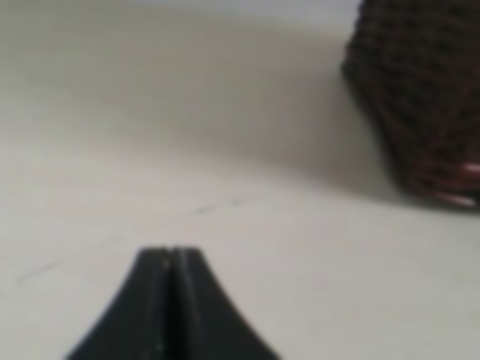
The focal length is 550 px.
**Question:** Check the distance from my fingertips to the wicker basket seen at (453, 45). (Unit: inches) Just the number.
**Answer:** 13.1

